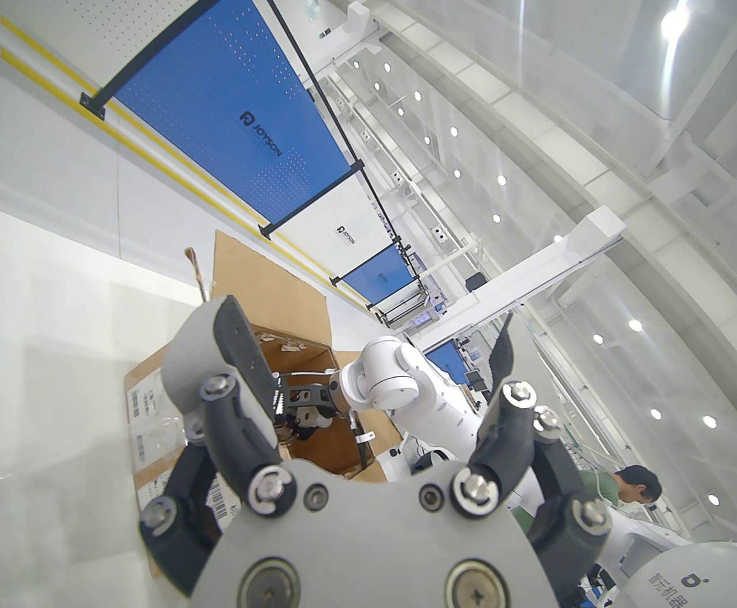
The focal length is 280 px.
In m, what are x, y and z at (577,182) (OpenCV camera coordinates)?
(3.422, -2.042, 4.444)

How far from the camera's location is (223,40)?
4.671 feet

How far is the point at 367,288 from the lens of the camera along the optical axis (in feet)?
13.757

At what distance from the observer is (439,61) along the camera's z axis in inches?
221.00

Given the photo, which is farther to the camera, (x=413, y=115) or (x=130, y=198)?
(x=413, y=115)

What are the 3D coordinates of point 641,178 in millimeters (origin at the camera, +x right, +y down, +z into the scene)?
(4332, -2030, 4097)

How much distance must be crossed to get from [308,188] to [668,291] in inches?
225.07

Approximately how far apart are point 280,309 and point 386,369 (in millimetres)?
201

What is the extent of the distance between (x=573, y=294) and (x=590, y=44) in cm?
442.5

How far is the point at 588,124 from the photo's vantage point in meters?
4.370

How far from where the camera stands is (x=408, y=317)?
5.678m

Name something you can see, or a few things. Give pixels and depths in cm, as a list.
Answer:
- box [270,288]: 44.6 cm

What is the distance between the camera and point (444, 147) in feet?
21.584

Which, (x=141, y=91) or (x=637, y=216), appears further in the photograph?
(x=637, y=216)

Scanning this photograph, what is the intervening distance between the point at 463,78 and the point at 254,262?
23.219 ft

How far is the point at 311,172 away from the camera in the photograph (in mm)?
2301

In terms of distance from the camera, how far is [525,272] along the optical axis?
5001 millimetres

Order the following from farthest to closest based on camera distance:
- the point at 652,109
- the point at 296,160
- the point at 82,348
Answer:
the point at 652,109
the point at 296,160
the point at 82,348
